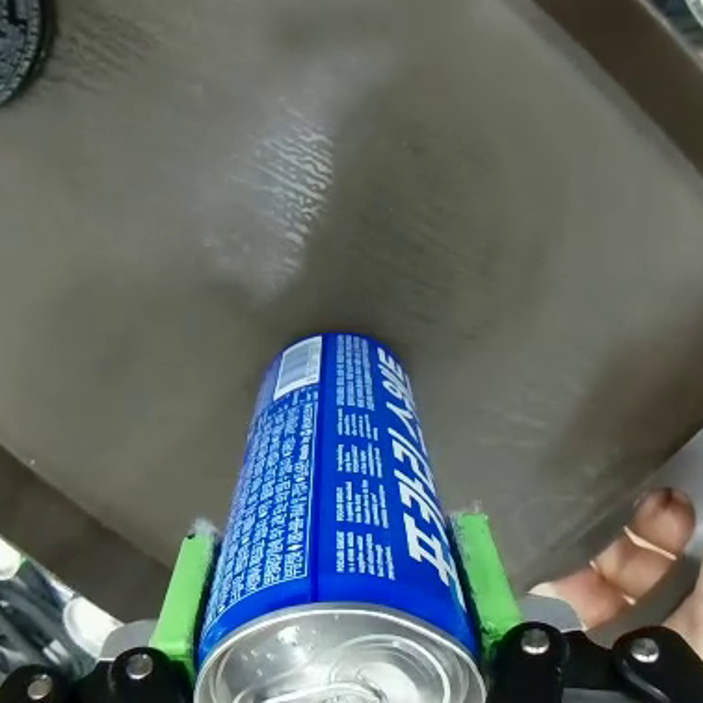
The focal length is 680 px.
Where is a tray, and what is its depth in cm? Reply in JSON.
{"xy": [419, 131], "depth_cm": 19.8}
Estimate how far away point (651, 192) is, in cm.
20.7
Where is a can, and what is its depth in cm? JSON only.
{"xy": [341, 687], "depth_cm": 10.2}
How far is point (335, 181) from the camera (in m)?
0.205
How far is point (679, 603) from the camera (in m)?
0.233
